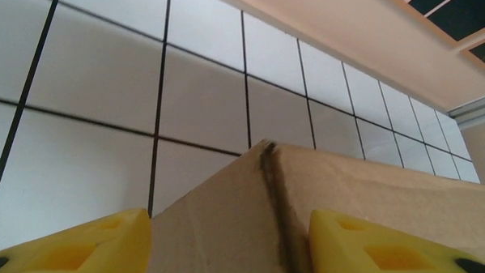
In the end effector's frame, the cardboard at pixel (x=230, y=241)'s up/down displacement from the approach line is 1.9 cm down.
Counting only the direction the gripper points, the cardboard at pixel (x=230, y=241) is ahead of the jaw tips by 1.0 cm.
